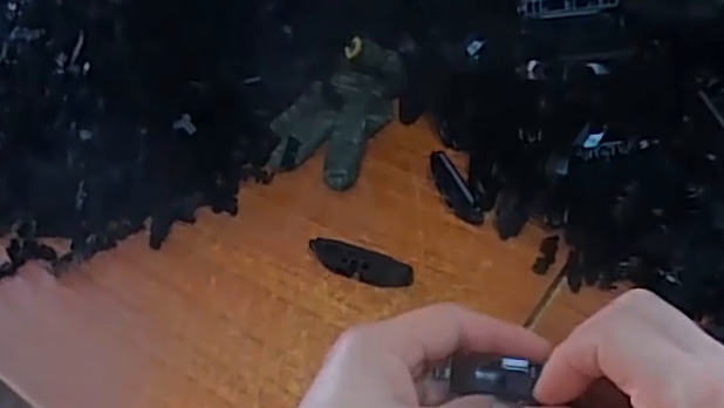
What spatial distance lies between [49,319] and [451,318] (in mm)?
347

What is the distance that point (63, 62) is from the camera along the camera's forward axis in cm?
61.4

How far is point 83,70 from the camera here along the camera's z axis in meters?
0.61

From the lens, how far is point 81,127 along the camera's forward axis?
0.61 meters

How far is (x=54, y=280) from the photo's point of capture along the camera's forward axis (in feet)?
1.86

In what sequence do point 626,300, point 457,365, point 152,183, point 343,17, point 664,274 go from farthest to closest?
point 343,17
point 152,183
point 664,274
point 457,365
point 626,300

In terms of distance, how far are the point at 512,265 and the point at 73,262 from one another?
1.102 feet

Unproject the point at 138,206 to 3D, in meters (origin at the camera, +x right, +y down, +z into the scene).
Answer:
(-0.180, 0.002, 0.598)

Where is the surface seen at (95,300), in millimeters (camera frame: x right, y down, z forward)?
(-197, 71, 546)

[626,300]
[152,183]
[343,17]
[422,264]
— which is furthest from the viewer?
[343,17]

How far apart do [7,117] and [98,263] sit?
0.15 m

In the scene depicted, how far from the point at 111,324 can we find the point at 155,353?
1.83 inches

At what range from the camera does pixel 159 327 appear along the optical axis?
0.52 m

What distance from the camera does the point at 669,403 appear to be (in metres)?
0.25

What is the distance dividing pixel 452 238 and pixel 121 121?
28.6 cm

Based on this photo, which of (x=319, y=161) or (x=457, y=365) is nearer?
(x=457, y=365)

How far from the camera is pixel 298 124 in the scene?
0.65 metres

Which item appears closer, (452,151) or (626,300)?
(626,300)

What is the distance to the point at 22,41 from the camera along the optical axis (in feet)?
2.11

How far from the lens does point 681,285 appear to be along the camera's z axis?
0.48 m

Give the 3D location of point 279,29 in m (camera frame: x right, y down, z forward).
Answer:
(-0.080, -0.168, 0.713)

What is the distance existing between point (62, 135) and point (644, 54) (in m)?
0.47

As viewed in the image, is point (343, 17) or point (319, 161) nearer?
point (319, 161)
